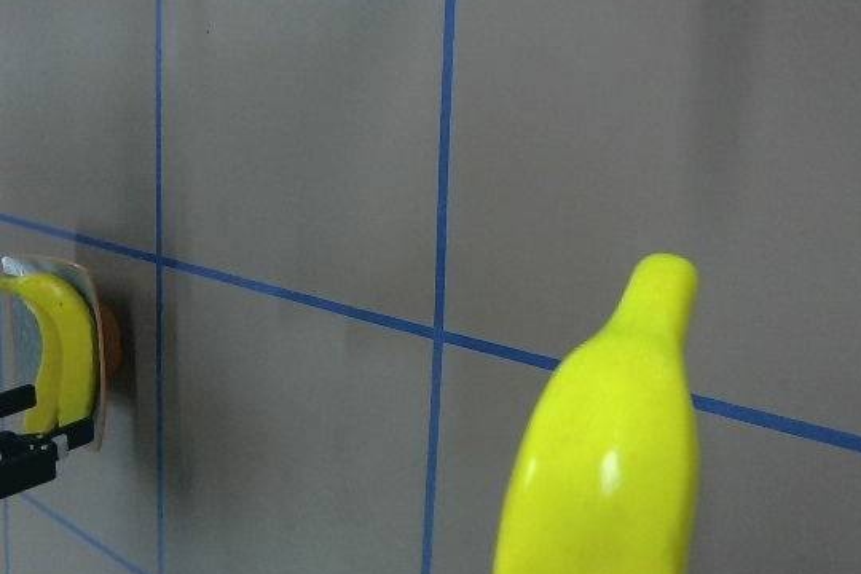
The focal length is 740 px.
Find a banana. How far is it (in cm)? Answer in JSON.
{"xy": [597, 520], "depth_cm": 10.8}
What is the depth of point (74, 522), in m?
1.007
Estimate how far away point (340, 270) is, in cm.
67.1
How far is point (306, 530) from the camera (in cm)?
72.8
